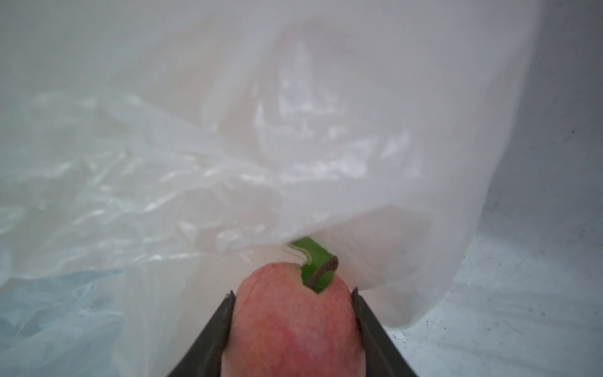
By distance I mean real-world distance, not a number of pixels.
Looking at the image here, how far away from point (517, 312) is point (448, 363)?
2.13 inches

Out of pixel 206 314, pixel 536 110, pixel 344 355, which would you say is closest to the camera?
pixel 344 355

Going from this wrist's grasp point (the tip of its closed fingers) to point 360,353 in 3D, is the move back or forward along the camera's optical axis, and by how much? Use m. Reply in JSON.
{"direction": "back", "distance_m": 0.018}

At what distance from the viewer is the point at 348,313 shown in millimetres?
81

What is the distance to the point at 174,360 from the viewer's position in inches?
6.43

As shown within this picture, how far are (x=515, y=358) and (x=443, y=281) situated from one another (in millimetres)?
54

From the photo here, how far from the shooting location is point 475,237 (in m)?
0.125

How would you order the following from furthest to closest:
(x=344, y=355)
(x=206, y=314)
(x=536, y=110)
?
1. (x=206, y=314)
2. (x=536, y=110)
3. (x=344, y=355)

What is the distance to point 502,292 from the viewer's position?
0.403ft

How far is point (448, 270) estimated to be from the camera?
132 mm

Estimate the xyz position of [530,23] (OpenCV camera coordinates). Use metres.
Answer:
(0.116, -0.075, 0.103)

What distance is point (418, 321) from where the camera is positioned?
0.482 ft

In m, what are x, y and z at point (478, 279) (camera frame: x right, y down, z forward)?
(0.112, 0.051, 0.127)

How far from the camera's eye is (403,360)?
2.41 inches

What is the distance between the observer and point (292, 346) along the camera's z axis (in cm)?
6.7

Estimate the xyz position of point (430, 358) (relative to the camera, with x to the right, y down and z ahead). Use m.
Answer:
(0.096, 0.111, 0.147)

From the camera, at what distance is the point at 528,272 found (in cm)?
11.6

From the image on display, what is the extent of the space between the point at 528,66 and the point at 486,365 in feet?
0.534

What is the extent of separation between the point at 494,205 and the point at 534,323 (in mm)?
66

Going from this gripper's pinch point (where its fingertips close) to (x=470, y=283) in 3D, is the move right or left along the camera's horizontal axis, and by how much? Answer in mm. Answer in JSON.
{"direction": "right", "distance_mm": 109}

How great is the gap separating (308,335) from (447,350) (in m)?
0.135

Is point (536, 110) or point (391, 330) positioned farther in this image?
point (391, 330)

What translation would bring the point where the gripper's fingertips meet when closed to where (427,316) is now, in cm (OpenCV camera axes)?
(9.1, 3.1, 4.8)

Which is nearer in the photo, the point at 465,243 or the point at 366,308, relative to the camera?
the point at 366,308

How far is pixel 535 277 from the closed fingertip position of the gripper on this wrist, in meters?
0.134

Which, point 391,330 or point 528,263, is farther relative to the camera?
point 391,330

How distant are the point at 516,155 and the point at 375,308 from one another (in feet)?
0.386
